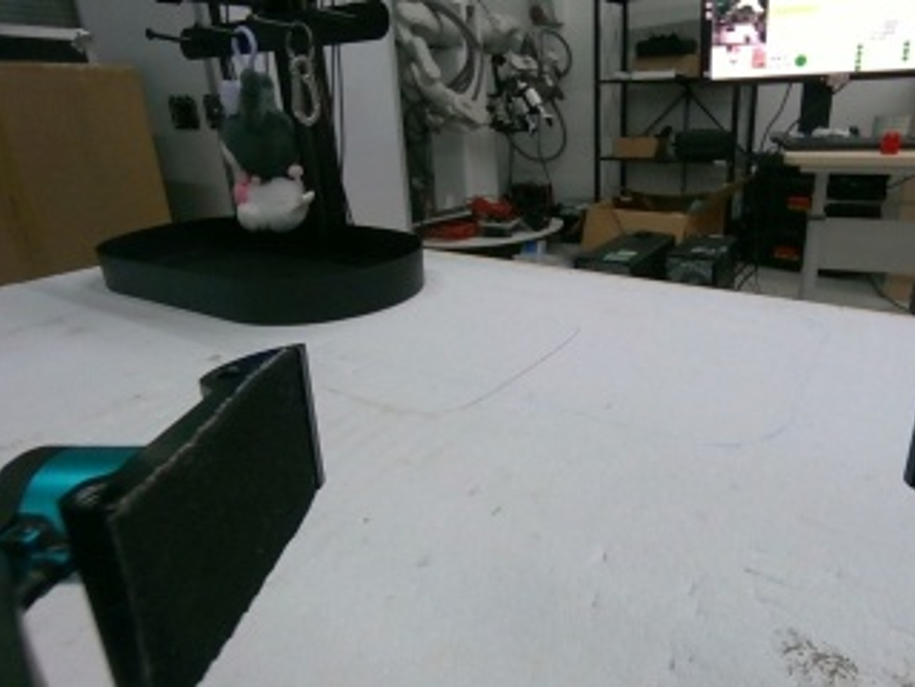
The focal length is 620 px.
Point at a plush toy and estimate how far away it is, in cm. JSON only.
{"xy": [275, 198], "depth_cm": 50.9}
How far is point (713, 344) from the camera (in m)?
0.346
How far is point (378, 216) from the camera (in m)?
2.497
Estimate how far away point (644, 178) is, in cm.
324.9
